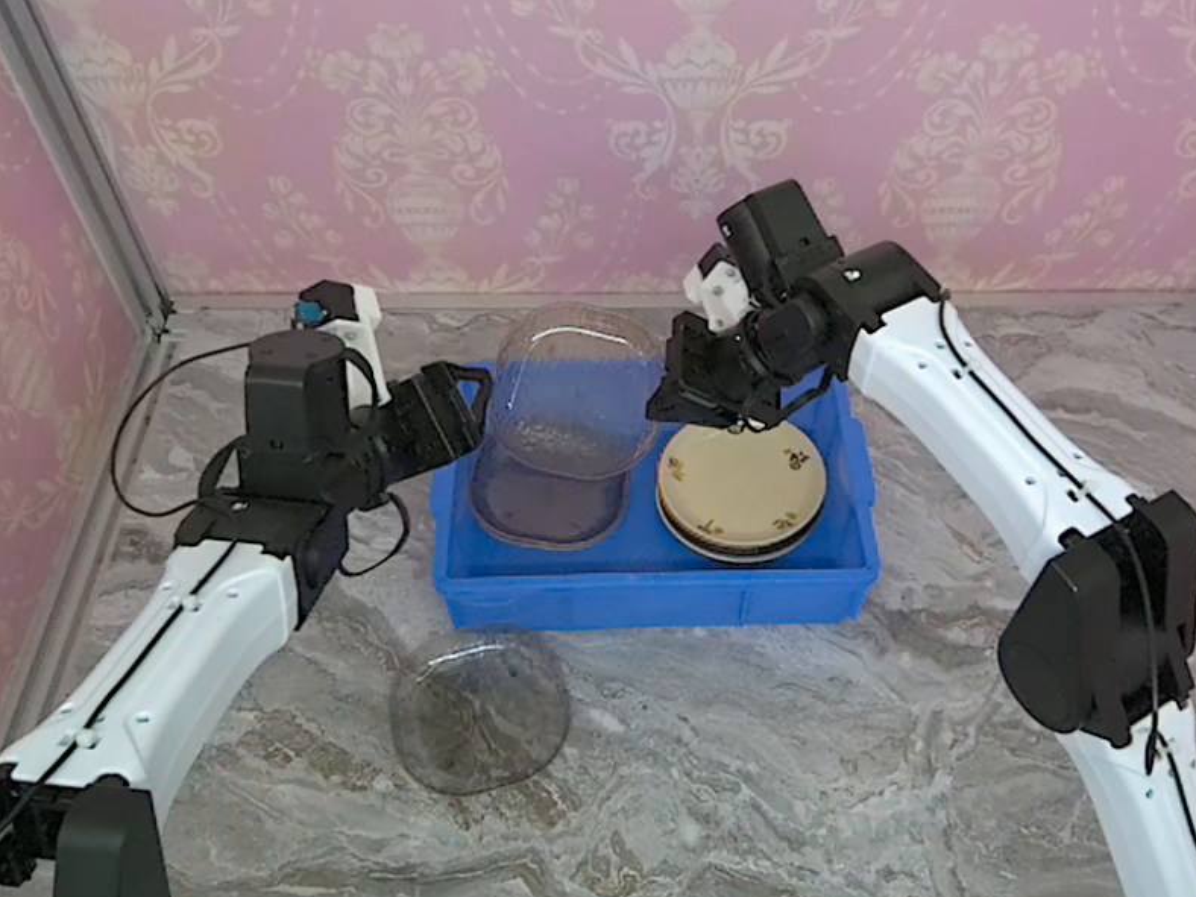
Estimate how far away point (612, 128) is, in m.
1.101
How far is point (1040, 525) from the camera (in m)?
0.601
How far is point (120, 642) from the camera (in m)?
0.533
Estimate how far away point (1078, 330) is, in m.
1.219
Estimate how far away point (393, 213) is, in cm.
118.4
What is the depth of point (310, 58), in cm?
104.7
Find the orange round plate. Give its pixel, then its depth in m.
(688, 541), 1.002 m
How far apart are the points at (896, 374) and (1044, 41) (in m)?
0.521
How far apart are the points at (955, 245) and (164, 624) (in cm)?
92.4
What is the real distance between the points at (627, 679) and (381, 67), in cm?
60.0
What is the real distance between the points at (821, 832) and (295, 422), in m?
0.517
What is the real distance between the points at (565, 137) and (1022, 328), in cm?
53.1
